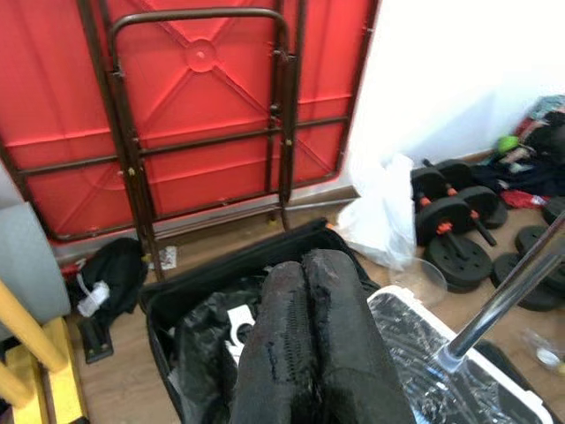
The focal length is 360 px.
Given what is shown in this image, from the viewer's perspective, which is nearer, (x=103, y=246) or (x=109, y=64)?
(x=109, y=64)

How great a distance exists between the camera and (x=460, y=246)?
1168 mm

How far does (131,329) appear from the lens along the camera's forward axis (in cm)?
98.2

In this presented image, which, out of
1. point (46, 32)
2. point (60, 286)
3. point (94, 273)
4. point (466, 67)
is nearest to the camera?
point (46, 32)

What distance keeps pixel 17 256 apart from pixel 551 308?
4.772ft

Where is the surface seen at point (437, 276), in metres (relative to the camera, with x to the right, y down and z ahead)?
(0.476, 0.206, 1.136)

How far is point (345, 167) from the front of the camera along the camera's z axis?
48.34 inches

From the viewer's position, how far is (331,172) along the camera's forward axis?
46.42 inches

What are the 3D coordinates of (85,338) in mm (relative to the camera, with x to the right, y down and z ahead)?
(-527, 332, 925)

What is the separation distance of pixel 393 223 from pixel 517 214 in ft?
2.255

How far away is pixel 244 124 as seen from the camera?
0.915 metres

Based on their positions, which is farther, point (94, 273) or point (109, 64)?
point (94, 273)

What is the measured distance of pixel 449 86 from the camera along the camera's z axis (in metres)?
1.268

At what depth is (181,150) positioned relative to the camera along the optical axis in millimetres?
884

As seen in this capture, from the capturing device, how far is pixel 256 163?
1.018 m

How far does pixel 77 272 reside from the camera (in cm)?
100.5

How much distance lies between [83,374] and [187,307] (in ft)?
1.218

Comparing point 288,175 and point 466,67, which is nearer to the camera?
point 288,175

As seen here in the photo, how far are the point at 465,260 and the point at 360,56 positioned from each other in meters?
0.725

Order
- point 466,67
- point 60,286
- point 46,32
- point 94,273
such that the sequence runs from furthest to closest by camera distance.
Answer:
point 466,67
point 94,273
point 60,286
point 46,32

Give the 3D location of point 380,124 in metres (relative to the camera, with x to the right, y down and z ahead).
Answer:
(0.321, -0.300, 1.232)

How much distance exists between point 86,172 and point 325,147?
654mm

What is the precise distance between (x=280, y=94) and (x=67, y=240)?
2.135ft
